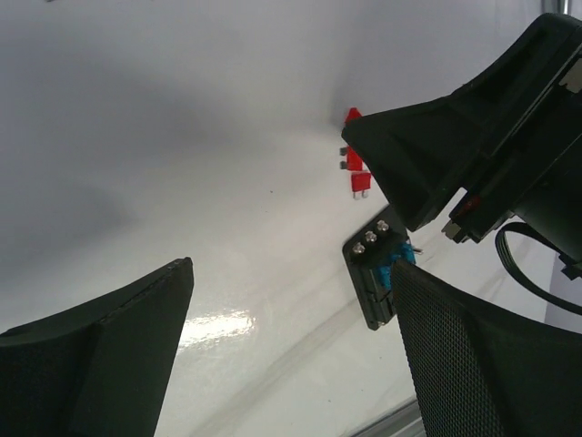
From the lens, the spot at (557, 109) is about 0.127 meters away.
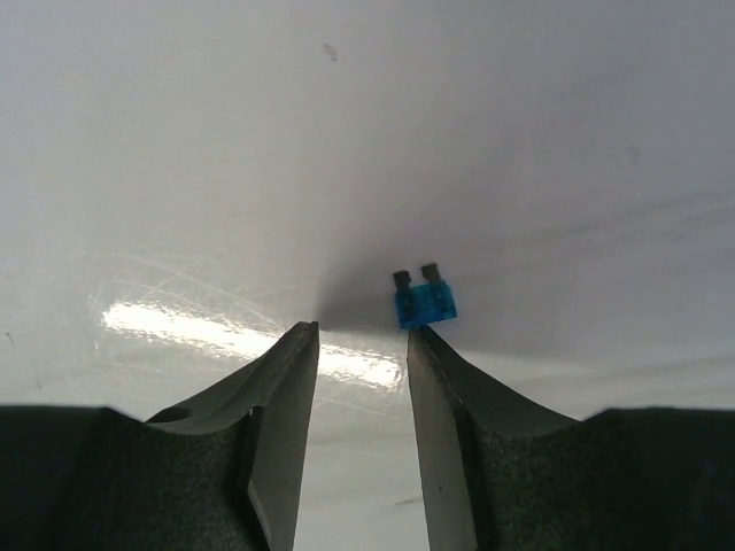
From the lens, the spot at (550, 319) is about 0.145 meters away.
